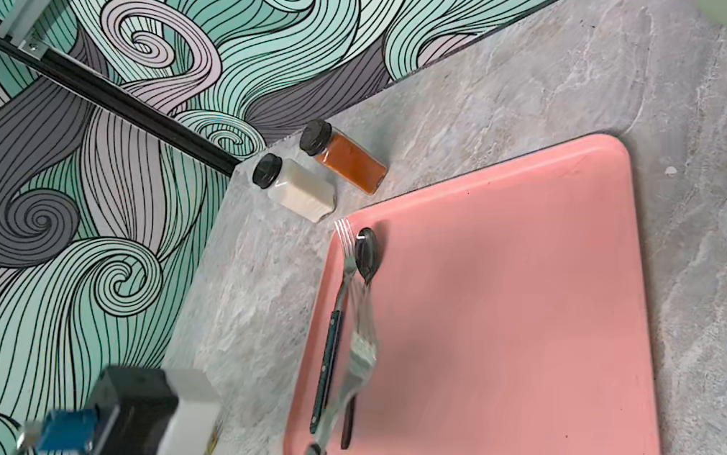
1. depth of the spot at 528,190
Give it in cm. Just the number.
41.3
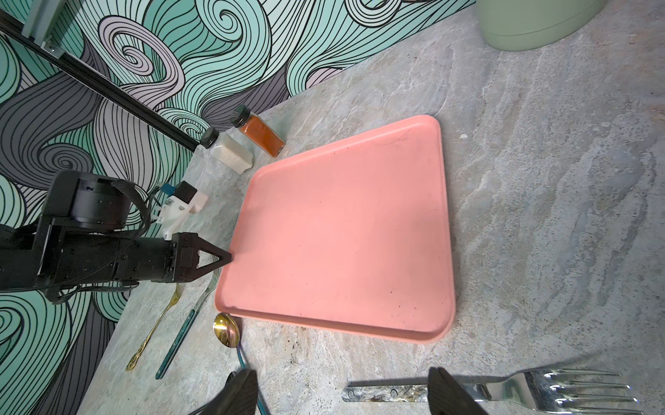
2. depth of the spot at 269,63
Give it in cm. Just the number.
51.9
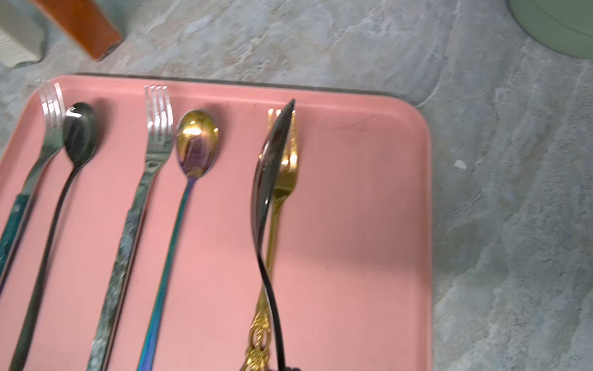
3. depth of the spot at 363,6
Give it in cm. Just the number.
27.8
